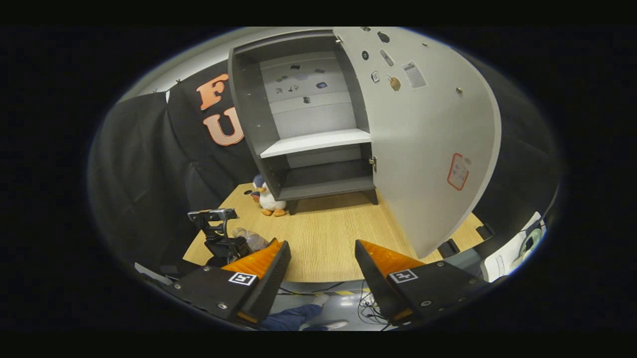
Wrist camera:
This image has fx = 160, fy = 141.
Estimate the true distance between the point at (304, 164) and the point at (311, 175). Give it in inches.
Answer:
approx. 7 inches
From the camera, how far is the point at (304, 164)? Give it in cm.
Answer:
approx. 101 centimetres
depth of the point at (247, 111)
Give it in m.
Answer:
approx. 0.44 metres
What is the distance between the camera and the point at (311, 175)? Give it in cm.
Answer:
approx. 88 centimetres
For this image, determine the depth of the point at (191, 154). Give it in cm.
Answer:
approx. 91 centimetres
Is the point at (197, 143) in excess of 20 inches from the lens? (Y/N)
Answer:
Y
